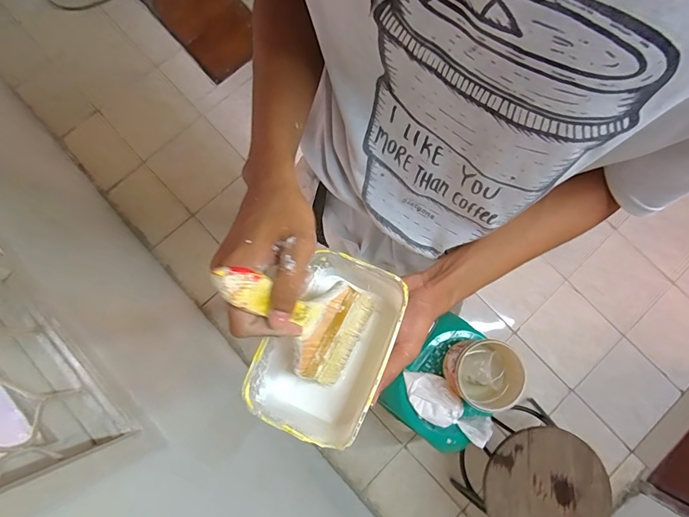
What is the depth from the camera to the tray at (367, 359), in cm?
38.9
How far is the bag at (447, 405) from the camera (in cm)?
97.2
